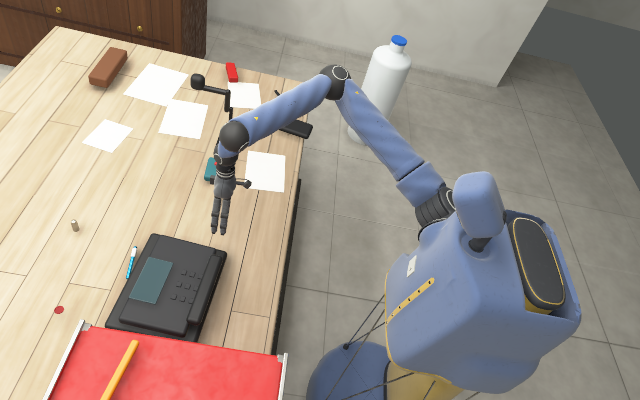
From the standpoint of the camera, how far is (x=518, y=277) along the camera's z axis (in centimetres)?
118.0

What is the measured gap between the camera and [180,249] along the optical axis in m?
1.652

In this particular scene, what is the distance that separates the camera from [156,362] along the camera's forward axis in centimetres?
103.4

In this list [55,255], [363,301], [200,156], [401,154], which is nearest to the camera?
[401,154]

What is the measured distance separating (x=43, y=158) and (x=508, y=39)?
12.995ft

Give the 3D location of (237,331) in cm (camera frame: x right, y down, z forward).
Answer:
(-28.7, 45.8, 156.9)

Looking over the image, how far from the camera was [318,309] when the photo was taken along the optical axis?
2.541 m

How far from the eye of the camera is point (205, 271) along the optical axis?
159.9 cm

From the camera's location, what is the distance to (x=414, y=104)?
160.80 inches

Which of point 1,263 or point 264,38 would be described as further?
point 264,38

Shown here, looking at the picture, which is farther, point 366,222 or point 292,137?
point 366,222

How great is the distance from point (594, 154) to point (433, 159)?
1719mm

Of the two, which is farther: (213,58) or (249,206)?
(213,58)

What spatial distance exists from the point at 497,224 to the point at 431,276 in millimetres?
270

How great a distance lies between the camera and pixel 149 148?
2.036 metres

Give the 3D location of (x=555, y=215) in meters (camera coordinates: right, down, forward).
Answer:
(1.826, 0.120, 3.497)

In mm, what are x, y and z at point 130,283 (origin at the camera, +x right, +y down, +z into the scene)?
(-651, 287, 1550)

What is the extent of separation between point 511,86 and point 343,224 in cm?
283.1

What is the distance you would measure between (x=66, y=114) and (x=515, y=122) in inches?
146.65

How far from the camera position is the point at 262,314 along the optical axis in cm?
163.0

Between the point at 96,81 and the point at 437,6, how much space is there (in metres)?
3.054

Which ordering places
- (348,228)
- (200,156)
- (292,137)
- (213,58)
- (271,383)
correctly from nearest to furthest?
(271,383) < (200,156) < (292,137) < (348,228) < (213,58)

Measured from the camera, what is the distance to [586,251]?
3.308 m
